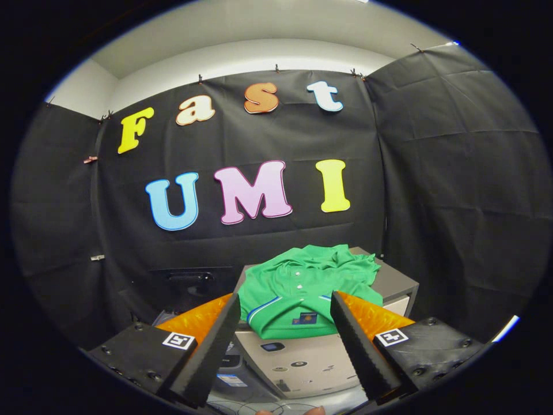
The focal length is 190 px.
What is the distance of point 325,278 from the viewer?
1.156 ft

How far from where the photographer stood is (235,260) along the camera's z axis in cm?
90.9

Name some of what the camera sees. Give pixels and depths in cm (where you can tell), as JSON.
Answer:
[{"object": "washing machine", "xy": [305, 360]}, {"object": "green shirt", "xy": [305, 291], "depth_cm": 31.8}, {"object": "black cloth wall", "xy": [431, 173], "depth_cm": 63.4}]

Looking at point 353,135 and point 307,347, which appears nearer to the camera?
point 307,347

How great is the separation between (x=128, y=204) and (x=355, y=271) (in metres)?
1.170

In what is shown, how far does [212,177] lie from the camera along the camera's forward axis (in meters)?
0.905

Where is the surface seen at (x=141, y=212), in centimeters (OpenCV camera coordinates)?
(-75.6, 2.4, 86.3)

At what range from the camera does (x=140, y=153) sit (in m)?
0.867

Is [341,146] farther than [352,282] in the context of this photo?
Yes

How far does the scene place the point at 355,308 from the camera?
10.5 centimetres

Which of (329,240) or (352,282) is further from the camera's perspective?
(329,240)

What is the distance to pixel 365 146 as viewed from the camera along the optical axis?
0.934m

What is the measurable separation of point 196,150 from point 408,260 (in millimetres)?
1319

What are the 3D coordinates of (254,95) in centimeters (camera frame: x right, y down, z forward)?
(-13.5, -75.1, 91.2)

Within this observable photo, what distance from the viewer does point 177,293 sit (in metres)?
0.562

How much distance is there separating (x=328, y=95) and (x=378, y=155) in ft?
1.688

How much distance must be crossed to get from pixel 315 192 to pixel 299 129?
0.399 m

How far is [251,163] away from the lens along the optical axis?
919 mm
